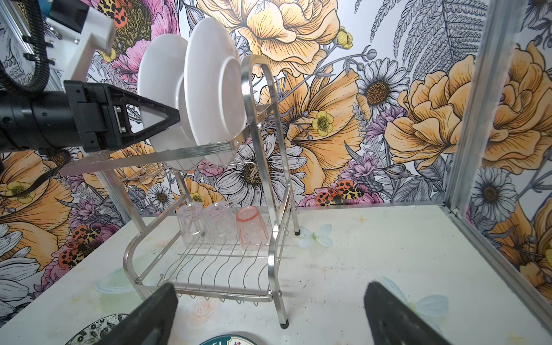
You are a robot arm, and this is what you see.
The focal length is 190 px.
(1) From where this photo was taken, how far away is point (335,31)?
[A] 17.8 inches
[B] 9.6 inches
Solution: [A]
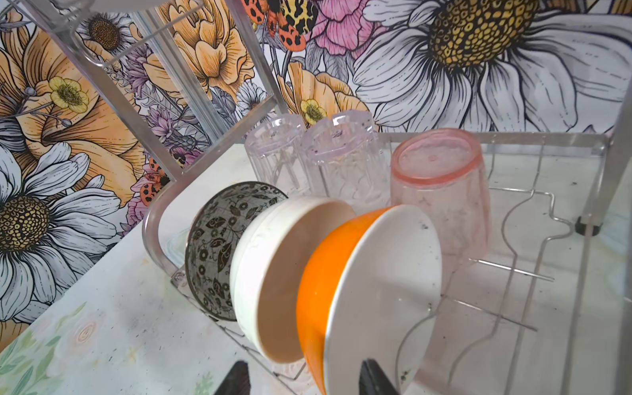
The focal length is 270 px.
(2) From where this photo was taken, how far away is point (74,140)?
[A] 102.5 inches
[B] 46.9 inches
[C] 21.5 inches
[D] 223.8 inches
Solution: [C]
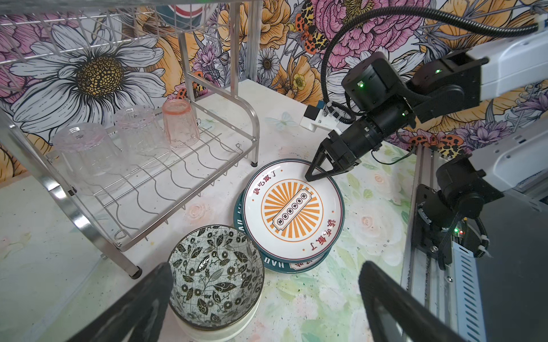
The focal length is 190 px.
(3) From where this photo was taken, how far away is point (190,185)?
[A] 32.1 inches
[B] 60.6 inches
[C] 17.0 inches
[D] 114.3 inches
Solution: [C]
